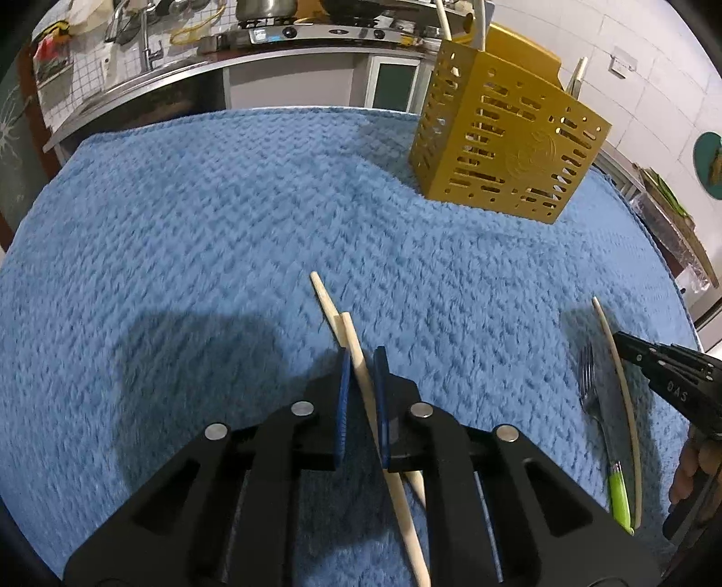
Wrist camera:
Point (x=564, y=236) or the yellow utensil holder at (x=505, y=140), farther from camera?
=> point (x=564, y=236)
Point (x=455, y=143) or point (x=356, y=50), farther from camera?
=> point (x=356, y=50)
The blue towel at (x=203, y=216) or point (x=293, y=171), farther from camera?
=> point (x=293, y=171)
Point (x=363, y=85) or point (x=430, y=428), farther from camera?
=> point (x=363, y=85)
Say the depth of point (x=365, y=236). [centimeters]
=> 18.1 centimeters
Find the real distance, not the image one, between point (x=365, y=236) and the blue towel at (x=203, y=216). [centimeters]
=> 11.8 centimeters
